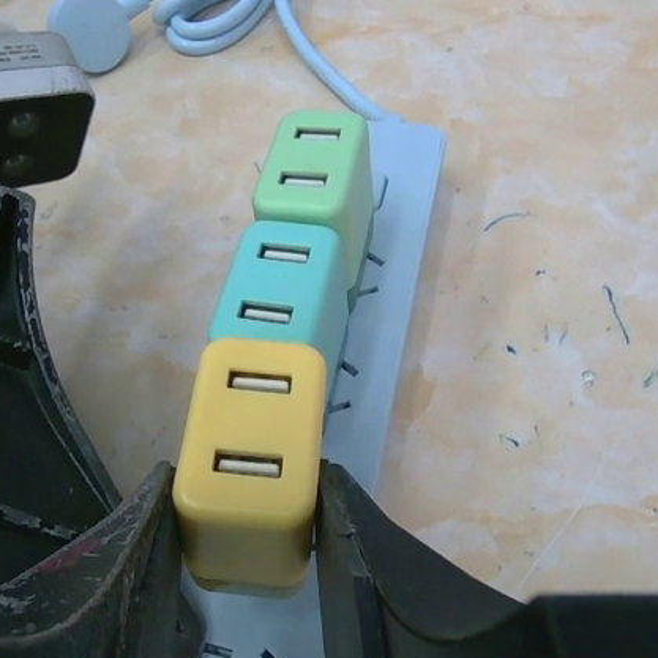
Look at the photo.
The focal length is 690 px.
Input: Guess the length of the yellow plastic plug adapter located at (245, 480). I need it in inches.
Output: About 1.9 in.
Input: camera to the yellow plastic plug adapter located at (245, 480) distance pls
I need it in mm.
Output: That's 121 mm.
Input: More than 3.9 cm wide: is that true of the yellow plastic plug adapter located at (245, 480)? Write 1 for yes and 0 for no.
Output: 0
